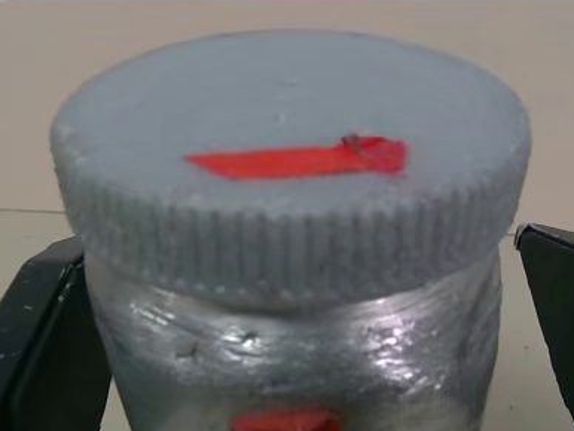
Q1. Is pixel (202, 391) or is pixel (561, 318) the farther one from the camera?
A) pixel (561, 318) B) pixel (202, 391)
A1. A

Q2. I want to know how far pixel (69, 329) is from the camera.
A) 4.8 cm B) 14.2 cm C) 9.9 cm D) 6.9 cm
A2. D

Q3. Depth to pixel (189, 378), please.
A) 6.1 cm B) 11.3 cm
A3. A

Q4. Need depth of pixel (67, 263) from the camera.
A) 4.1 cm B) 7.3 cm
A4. B

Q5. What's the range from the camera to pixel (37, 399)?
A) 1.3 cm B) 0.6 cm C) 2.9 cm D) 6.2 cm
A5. D

